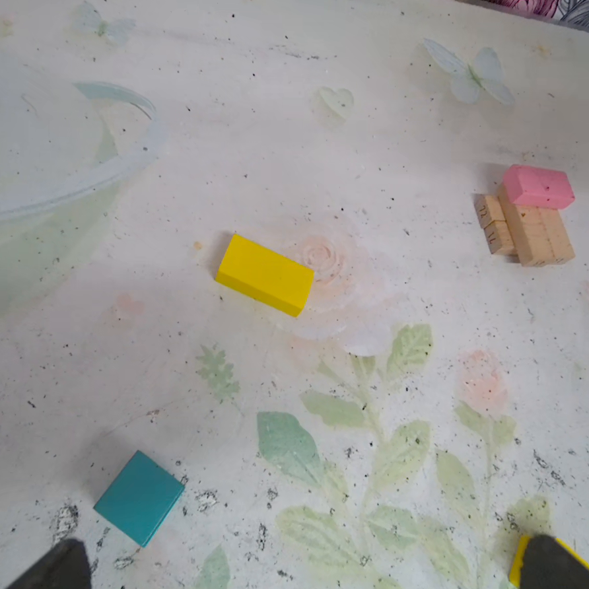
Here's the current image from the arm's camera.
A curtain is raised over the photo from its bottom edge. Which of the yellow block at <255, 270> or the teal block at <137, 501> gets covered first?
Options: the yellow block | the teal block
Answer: the teal block
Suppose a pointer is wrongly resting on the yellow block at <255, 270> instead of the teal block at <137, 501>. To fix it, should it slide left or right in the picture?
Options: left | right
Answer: left
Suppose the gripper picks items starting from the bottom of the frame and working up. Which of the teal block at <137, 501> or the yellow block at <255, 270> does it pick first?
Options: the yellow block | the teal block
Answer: the teal block
